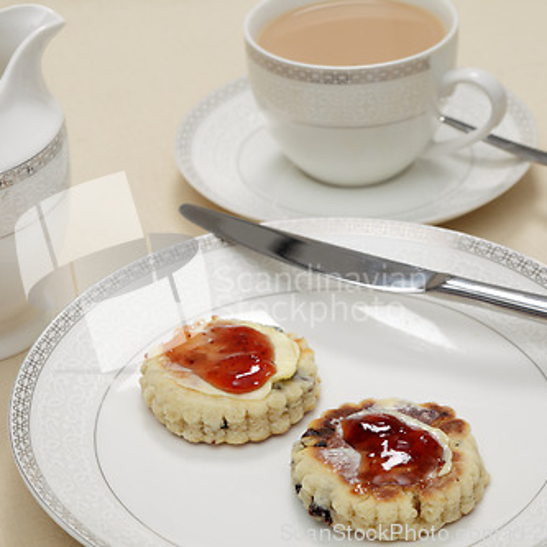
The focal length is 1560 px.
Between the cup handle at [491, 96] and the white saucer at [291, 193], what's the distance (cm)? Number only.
9.3
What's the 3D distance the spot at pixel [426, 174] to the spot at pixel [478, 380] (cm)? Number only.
14.3
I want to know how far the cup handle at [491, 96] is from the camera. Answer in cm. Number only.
64.3
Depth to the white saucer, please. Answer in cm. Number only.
66.4
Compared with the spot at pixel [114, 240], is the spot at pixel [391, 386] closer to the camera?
Yes.
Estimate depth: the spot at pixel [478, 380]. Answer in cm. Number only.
54.8
